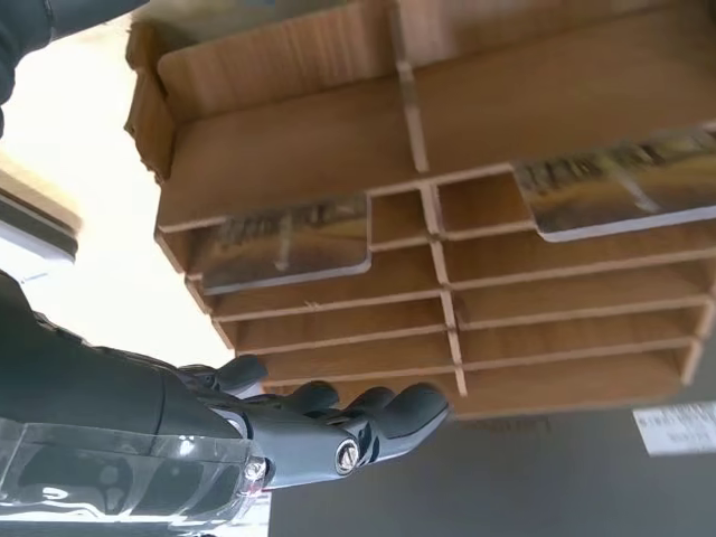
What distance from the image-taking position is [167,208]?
0.670 feet

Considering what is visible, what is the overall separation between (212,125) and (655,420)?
0.345 m

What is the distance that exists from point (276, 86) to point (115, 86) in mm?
90

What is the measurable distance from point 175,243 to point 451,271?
0.385 feet

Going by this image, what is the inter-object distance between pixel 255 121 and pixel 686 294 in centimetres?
19.3

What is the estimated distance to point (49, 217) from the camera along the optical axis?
0.332m

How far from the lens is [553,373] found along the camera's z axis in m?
0.262

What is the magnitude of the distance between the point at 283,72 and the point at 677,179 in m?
0.146

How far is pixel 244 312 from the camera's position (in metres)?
0.229

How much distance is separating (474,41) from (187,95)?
4.83 inches

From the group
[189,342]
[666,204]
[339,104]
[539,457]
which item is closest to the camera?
[666,204]

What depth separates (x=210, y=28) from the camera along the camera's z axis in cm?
21.3

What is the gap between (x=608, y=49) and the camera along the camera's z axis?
0.181 meters

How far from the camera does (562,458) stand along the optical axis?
355 millimetres

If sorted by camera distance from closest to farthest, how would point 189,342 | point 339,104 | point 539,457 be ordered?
point 339,104, point 539,457, point 189,342

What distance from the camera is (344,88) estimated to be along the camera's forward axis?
0.685 feet

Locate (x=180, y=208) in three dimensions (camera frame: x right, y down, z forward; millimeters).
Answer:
(-74, -25, 202)

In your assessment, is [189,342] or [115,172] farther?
[189,342]

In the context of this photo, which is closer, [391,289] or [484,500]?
[391,289]

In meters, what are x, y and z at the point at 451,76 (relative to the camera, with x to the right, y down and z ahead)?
(0.035, -0.074, 0.194)

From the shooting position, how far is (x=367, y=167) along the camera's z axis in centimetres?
18.4

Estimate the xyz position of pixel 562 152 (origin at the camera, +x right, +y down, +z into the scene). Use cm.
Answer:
(6.5, -3.7, 16.4)

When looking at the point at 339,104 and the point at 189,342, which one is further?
the point at 189,342
